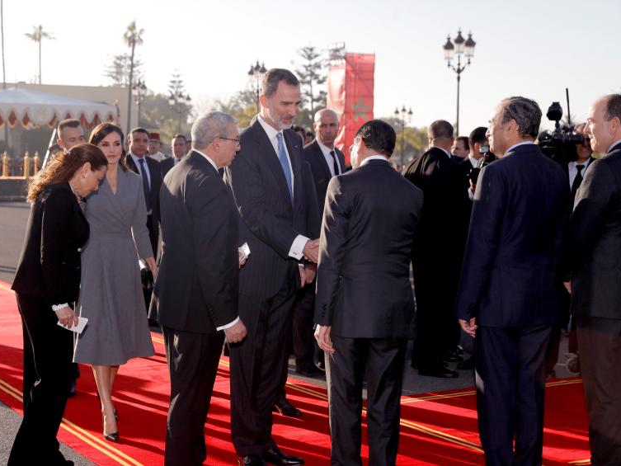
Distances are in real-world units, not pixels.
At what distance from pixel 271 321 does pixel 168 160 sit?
5.39 m

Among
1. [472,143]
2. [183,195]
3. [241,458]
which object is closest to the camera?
[183,195]

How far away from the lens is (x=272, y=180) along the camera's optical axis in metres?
4.89

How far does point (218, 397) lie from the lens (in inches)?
253

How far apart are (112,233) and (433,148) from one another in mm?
3111

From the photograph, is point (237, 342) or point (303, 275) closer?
point (237, 342)

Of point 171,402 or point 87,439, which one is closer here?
point 171,402

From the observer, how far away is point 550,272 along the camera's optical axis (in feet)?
14.5

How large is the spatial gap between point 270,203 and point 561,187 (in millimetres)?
1689

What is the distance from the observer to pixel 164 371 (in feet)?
23.7

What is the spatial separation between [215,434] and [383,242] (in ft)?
6.98

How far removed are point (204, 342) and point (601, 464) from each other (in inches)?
97.7

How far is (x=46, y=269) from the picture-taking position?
4.34 m

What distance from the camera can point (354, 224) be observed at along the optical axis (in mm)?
4181

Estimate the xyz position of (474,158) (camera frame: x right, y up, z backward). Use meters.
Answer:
(1.72, 0.78, -8.42)

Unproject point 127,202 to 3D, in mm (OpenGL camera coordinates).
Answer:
(-1296, 216, -5663)

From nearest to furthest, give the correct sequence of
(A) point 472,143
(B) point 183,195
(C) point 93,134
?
(B) point 183,195 → (C) point 93,134 → (A) point 472,143

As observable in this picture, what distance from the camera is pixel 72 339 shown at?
15.2ft

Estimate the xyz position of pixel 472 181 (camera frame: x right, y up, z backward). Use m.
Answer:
(1.32, 0.42, -6.53)

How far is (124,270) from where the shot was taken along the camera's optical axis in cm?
554

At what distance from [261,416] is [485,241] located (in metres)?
1.77

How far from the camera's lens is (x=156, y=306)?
4.40 m

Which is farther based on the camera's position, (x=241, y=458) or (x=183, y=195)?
(x=241, y=458)
